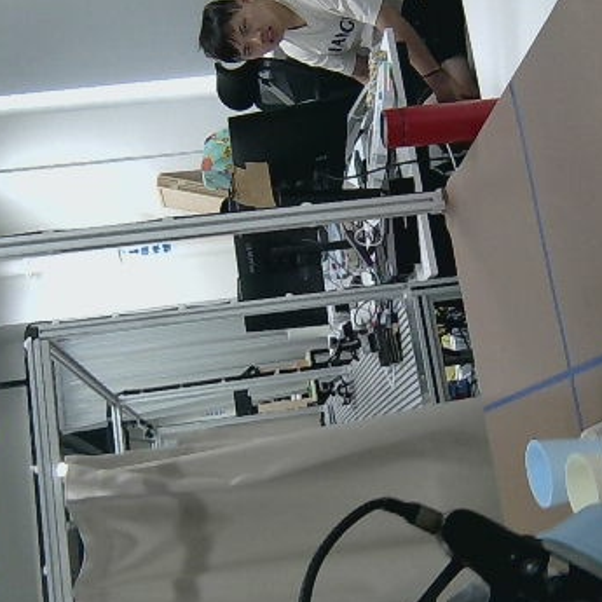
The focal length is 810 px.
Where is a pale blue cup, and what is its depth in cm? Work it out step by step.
Location: (547, 454)
Opposite edges: (565, 438), (565, 505)
Apparent size = 505 - 438 = 67 px
Real size ≈ 7.5 cm
Depth = focal length * real size / apparent size = 810 * 7.5 / 67 = 90.7 cm
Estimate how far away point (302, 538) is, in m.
1.898
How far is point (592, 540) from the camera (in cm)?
51.6
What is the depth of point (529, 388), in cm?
117.0
